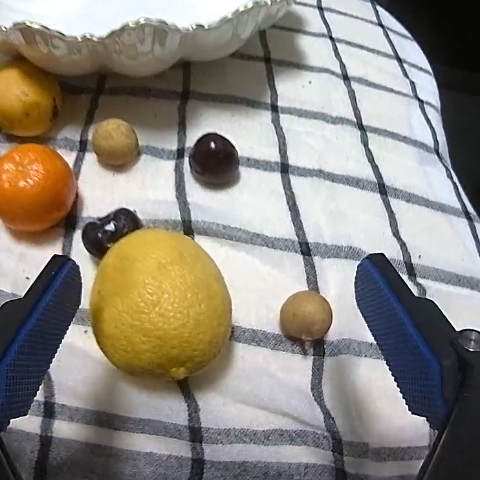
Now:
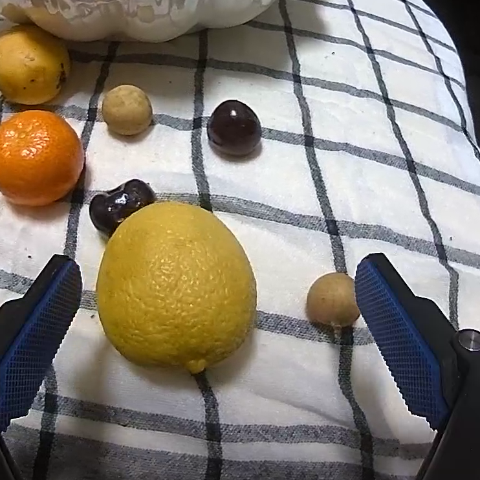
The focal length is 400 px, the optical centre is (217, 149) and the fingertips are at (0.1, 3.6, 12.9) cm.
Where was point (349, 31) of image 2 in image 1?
[326, 59]
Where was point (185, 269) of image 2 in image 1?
[166, 288]
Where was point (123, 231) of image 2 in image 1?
[113, 255]
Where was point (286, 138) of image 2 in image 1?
[264, 166]
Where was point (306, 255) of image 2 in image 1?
[280, 274]
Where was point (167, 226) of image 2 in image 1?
[151, 251]
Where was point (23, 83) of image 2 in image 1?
[19, 117]
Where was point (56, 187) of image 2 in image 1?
[51, 214]
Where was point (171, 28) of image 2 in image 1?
[155, 64]
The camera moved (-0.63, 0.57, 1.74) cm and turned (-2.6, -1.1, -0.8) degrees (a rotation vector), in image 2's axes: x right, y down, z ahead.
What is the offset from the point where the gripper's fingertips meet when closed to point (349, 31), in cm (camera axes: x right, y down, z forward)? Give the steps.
In image 1: (326, 59)
Lens distortion: too large to triangulate
Estimated depth ≈ 28.8 cm
Right of the camera ≈ 10.2 cm
Down from the camera ≈ -9.1 cm
Offset = (right, down, depth) − fingertips = (10.2, -9.1, 28.8) − (0.1, 3.6, 12.9) = (10.1, -12.7, 15.9) cm
Between the fingers? no
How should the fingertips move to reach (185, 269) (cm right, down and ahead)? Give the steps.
In image 1: (166, 288)
Lens distortion: too large to triangulate
Estimated depth ≈ 11.4 cm
Right of the camera ≈ -0.9 cm
Down from the camera ≈ 3.6 cm
Offset = (right, down, depth) − fingertips = (-0.9, 3.6, 11.4) − (0.1, 3.6, 12.9) = (-1.0, 0.0, -1.5) cm
Between the fingers? yes
